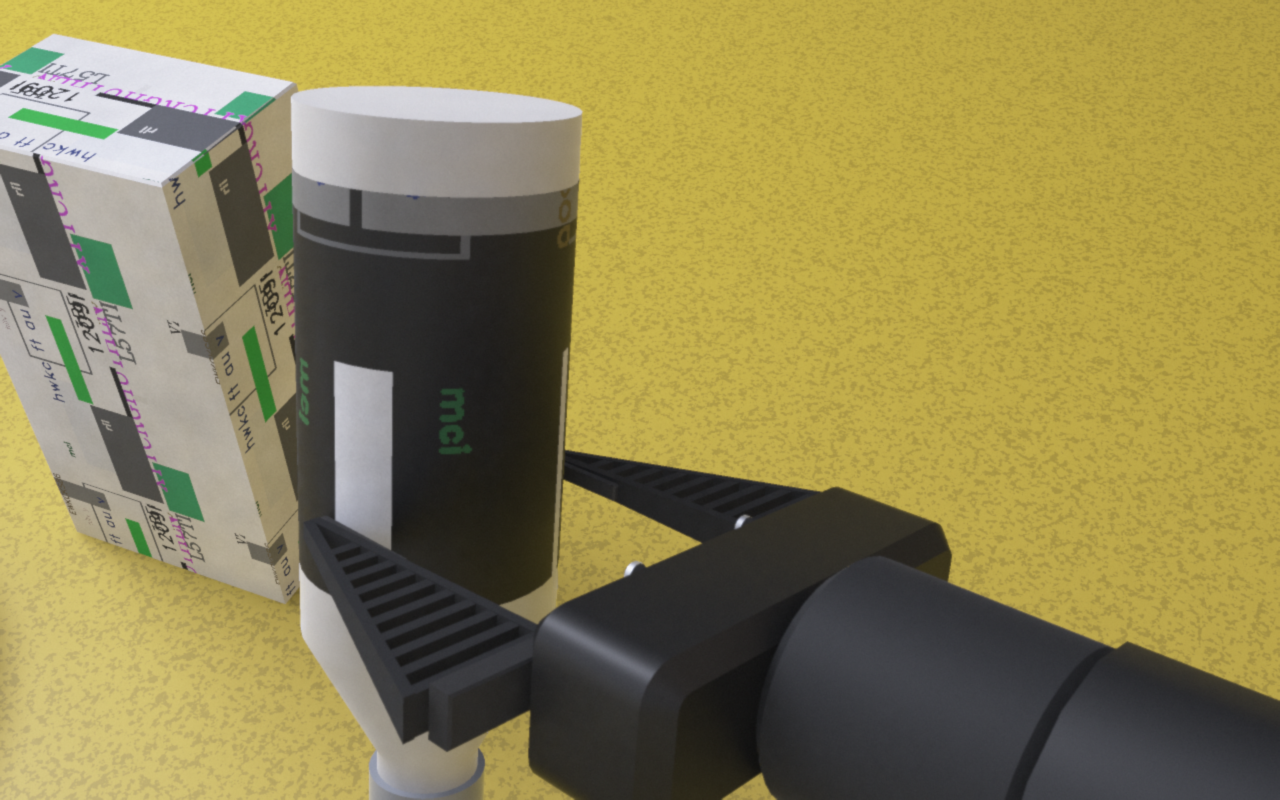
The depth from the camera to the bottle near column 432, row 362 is 272 millimetres.
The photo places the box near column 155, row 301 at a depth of 380 millimetres.
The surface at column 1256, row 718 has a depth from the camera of 189 millimetres.
